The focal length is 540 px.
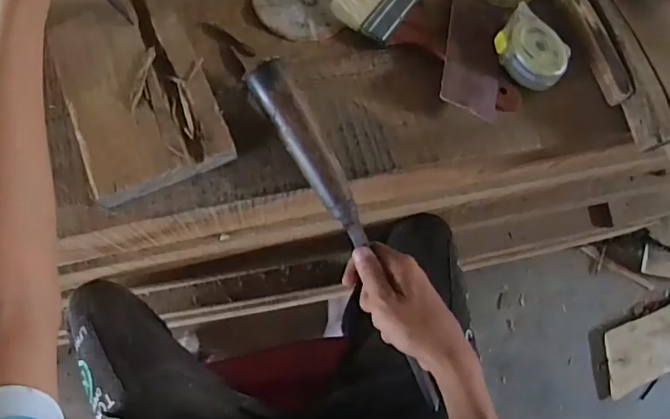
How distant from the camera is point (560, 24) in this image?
48.9cm

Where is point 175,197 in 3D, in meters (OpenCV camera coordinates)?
(-0.126, -0.010, 0.413)

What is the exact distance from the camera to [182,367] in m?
0.516

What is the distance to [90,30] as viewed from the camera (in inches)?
16.11

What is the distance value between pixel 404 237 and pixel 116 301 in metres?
0.325

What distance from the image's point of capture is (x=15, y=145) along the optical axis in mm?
267

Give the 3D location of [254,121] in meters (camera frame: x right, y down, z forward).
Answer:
(-0.064, -0.072, 0.438)

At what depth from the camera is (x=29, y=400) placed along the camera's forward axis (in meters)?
0.209

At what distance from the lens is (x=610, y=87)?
46.7 cm

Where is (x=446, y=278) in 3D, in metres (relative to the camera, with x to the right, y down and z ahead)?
(0.120, 0.069, 0.555)

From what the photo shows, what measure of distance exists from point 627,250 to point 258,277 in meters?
0.885

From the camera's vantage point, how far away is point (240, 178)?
0.424 meters

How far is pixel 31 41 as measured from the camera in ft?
0.923

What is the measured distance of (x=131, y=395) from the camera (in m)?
0.475
